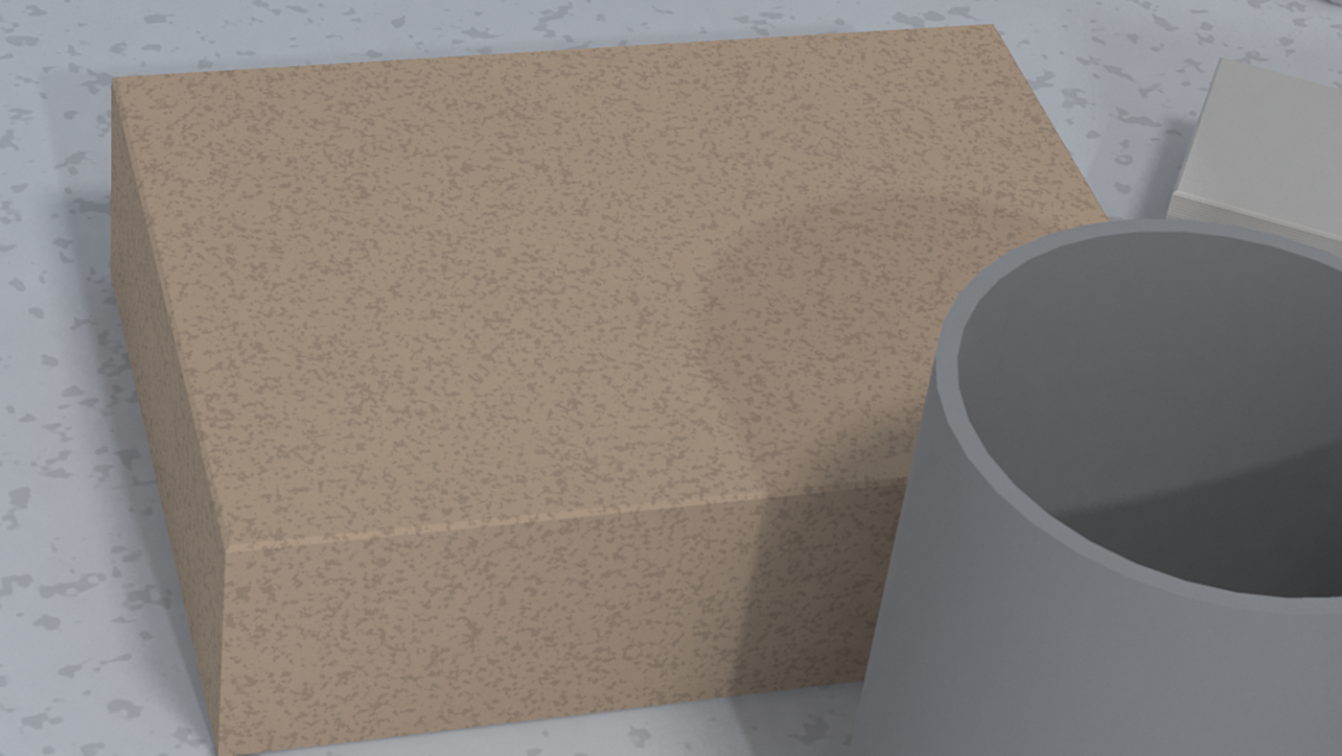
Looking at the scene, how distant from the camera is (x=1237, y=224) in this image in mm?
613

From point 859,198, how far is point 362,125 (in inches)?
3.45

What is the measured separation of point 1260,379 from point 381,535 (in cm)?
13.4

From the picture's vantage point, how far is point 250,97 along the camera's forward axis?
0.57 m

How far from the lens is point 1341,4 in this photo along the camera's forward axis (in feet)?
2.35

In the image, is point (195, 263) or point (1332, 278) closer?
point (1332, 278)

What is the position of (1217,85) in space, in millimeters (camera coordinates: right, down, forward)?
(108, -58, 642)

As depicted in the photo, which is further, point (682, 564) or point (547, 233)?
point (547, 233)

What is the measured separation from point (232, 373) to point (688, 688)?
90 mm

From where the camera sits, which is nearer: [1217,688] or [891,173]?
[1217,688]

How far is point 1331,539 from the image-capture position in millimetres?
490

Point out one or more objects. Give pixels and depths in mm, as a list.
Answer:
- box [553,361]: 522 mm

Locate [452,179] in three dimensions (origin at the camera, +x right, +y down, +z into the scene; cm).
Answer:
(-3.7, -3.4, 55.6)

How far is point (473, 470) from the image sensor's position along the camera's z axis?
19.69 inches

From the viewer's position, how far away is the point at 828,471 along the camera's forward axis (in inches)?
20.06

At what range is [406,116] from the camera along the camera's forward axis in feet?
1.87

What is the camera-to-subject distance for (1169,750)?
1.399ft

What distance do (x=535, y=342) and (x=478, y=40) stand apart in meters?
0.16
